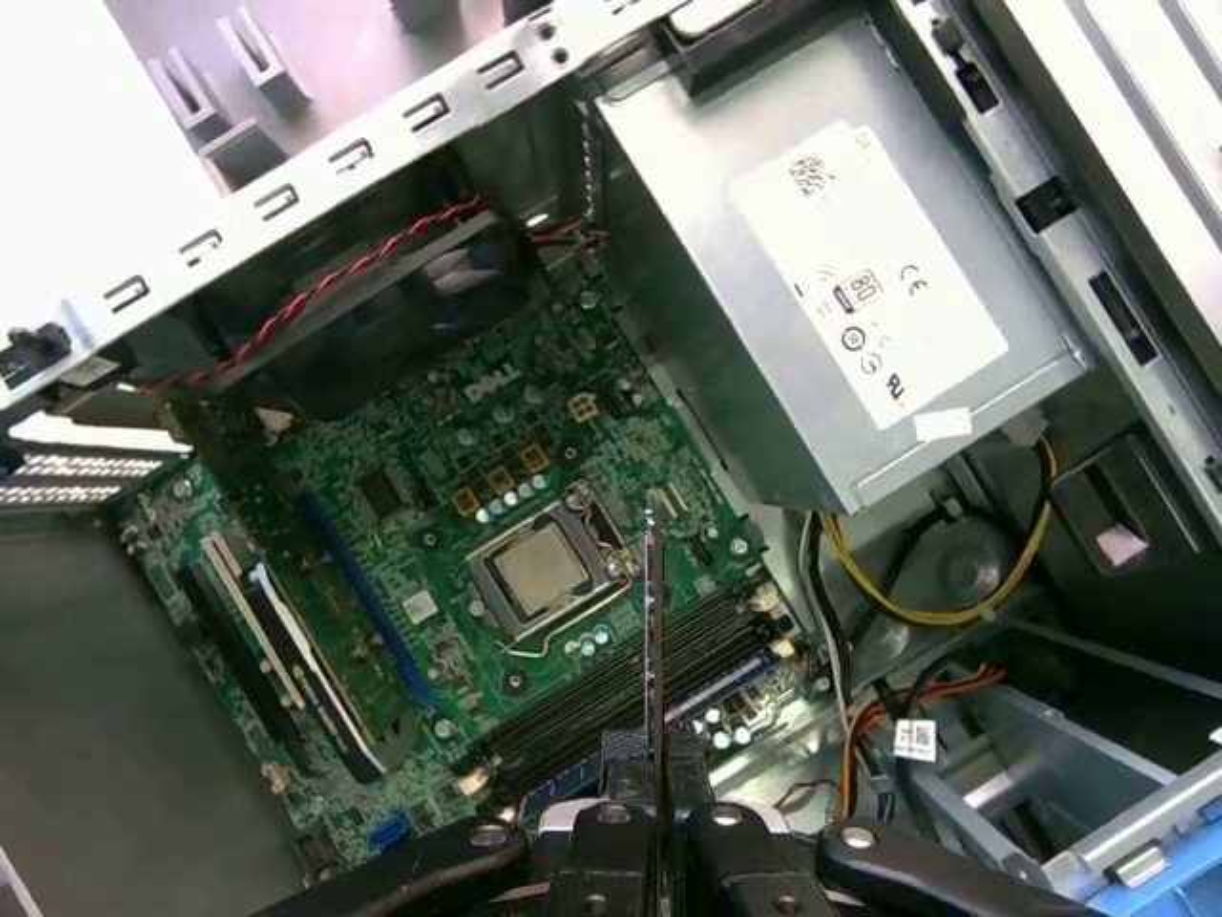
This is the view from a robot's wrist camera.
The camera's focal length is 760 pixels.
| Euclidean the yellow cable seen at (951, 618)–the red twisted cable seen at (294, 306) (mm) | 269 |
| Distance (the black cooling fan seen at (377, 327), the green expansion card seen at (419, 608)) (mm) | 151 |
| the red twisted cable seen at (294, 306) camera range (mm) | 197 |
